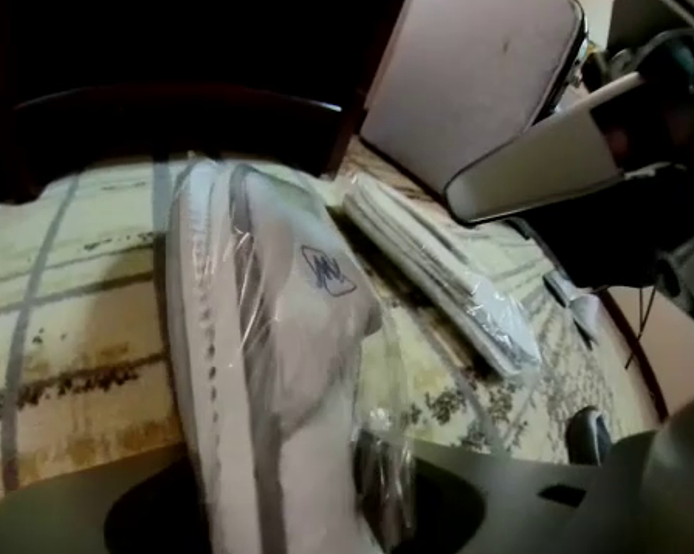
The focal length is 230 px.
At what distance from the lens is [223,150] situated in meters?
0.362

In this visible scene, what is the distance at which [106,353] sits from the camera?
0.319 feet

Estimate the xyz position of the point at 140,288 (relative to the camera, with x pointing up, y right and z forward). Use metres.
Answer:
(-0.004, -0.159, 0.139)

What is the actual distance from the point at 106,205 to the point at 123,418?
0.239 m

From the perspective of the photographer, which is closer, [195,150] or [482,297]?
[482,297]

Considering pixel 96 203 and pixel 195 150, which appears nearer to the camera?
pixel 96 203

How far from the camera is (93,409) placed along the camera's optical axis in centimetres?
7.3

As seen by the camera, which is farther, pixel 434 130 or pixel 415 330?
pixel 434 130

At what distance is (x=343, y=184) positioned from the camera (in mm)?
440

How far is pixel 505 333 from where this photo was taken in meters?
0.222

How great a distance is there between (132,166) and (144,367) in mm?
315

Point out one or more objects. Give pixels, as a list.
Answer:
- grey padded chair [474, 53]

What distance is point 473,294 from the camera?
0.224 m

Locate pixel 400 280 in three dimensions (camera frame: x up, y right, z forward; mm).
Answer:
(-4, 62, 278)

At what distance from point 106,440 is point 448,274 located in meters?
0.301

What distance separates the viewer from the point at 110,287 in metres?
0.127

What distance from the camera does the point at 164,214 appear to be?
204 mm

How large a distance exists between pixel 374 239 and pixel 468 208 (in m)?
0.419
